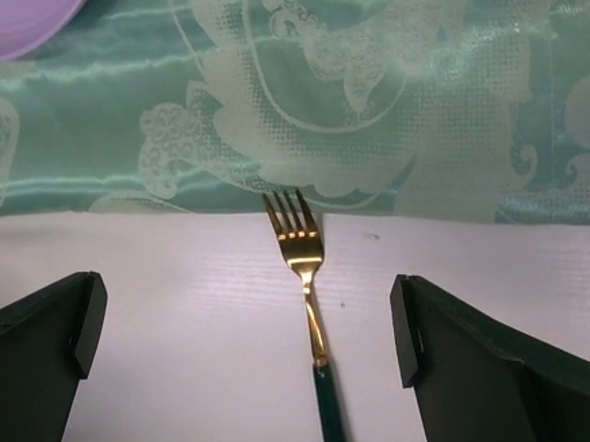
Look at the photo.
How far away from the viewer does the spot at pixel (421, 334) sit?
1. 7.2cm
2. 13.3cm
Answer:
2
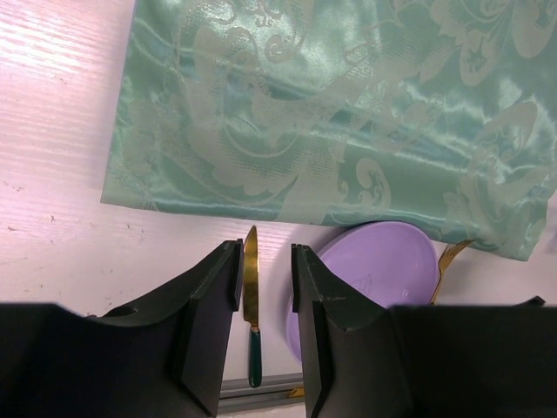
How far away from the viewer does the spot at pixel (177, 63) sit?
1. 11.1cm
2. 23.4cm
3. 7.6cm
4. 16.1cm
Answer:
2
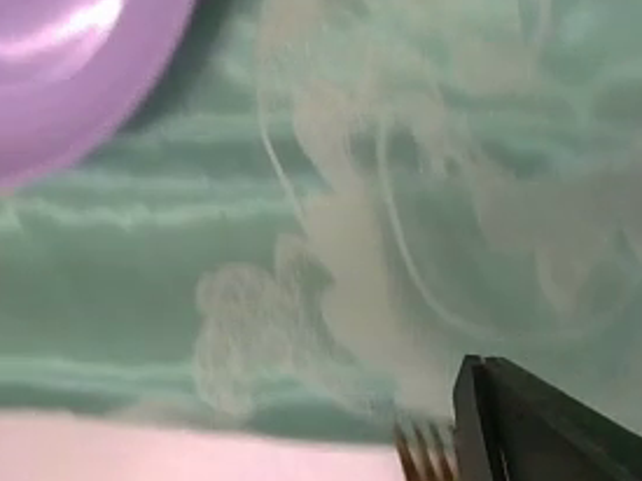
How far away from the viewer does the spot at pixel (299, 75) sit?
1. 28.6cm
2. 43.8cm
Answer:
1
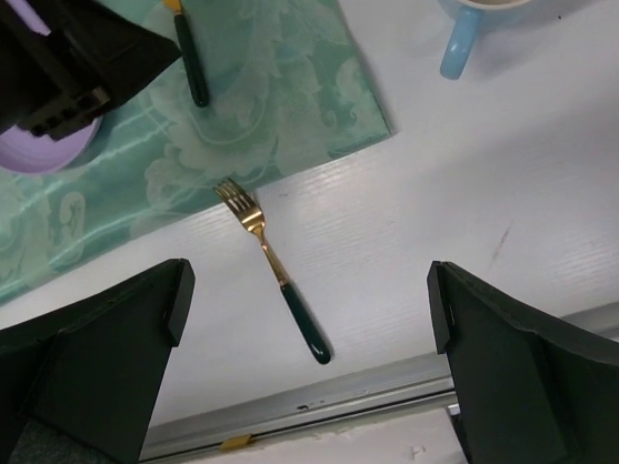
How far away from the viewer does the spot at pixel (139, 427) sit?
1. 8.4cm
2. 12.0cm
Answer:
2
